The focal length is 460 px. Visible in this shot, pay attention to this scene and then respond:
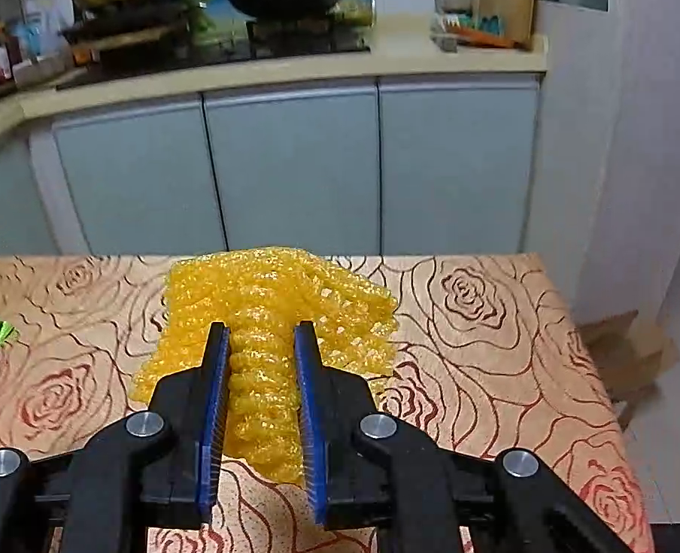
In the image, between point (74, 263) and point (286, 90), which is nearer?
point (74, 263)

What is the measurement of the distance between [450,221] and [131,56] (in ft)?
2.924

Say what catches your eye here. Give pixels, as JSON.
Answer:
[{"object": "yellow foam net", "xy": [273, 326]}]

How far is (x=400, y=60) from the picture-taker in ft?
2.824

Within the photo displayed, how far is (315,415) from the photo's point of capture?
8.6 cm

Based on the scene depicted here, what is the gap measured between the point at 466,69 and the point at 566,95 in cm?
22.1

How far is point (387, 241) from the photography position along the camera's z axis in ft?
3.607

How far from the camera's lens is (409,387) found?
1.070 feet

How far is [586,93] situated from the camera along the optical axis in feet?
2.463

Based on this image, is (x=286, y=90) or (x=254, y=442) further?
(x=286, y=90)

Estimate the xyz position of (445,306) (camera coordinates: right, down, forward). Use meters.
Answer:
(0.093, 0.027, 0.400)

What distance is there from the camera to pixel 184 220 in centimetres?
101.6

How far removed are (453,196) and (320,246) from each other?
334mm

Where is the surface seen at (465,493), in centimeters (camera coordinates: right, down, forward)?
(2.3, 3.8, 7.3)

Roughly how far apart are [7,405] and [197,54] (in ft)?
3.115

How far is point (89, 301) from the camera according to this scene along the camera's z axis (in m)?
0.411

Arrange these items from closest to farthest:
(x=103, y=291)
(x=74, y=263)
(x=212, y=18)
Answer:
1. (x=103, y=291)
2. (x=74, y=263)
3. (x=212, y=18)

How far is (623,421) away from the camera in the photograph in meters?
0.952
